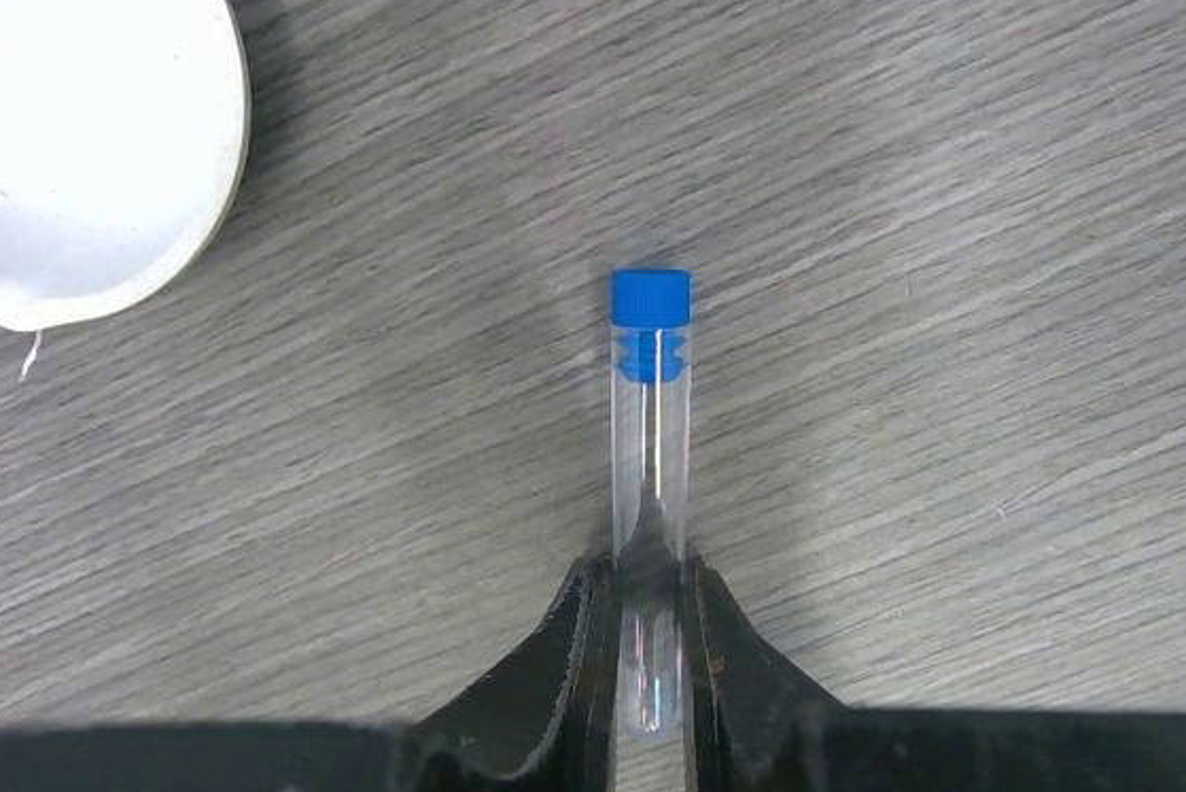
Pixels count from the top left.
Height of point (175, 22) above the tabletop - 0.7 inches
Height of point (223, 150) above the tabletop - 0.8 inches
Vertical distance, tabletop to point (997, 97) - 0.0 inches
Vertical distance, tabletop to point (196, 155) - 0.7 inches
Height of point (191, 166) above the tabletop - 0.7 inches
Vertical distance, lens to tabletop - 5.5 inches
